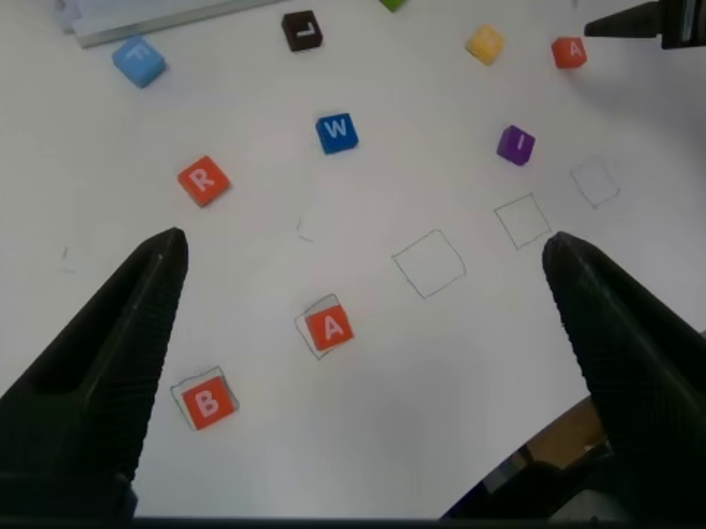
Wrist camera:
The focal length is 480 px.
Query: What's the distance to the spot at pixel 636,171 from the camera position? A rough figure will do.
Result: ~22 inches
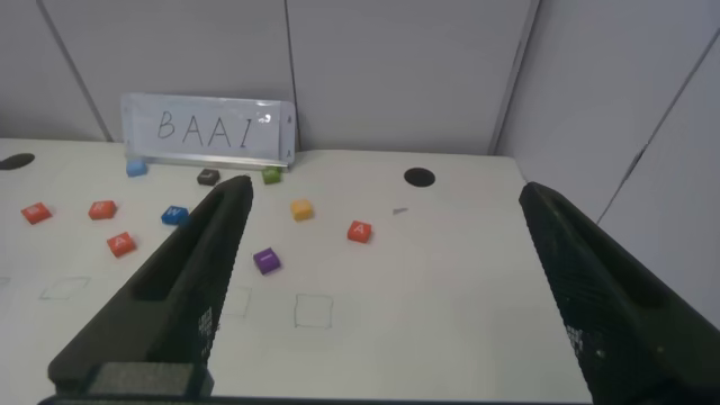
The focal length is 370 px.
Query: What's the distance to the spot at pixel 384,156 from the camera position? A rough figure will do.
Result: ~29 inches
